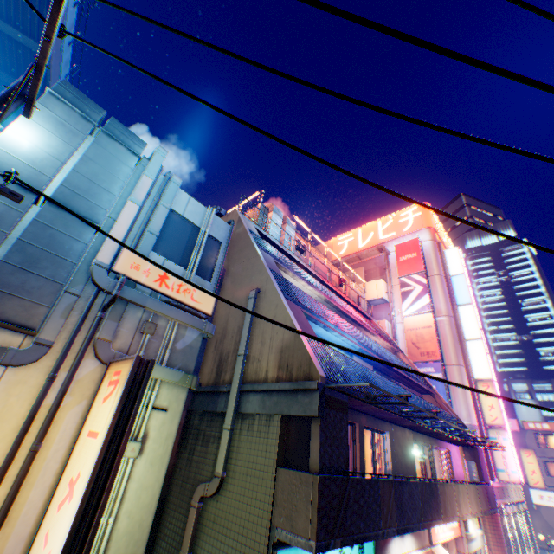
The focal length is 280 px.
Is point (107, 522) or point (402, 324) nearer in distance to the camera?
point (107, 522)

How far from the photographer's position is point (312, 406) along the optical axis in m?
6.55

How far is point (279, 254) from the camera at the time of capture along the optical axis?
15.1m

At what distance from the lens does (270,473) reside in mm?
6531

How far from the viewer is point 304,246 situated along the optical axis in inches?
858

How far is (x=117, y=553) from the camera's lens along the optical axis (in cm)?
534

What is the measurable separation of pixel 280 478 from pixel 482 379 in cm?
2426

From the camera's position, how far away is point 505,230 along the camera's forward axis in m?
75.6

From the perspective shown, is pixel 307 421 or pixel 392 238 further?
pixel 392 238

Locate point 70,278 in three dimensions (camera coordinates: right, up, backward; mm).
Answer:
(-4469, -28, -5996)

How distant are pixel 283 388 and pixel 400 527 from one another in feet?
17.0

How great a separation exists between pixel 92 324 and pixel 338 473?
6557 mm

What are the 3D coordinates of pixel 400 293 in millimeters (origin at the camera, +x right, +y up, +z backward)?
(12838, -1667, -28828)

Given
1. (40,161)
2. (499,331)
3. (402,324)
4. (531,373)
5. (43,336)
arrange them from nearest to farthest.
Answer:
1. (43,336)
2. (40,161)
3. (402,324)
4. (531,373)
5. (499,331)

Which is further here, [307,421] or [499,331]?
[499,331]

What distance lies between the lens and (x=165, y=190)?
8.44m

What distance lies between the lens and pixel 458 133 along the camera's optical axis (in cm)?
255

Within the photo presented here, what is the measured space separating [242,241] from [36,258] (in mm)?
8330

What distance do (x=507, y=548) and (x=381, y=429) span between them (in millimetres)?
19355

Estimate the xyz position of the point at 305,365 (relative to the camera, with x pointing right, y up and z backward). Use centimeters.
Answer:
(76, -233, -727)

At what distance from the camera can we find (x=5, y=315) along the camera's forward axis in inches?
187

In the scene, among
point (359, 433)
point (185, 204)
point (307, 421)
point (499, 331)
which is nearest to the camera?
point (307, 421)

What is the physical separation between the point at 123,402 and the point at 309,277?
1305 centimetres
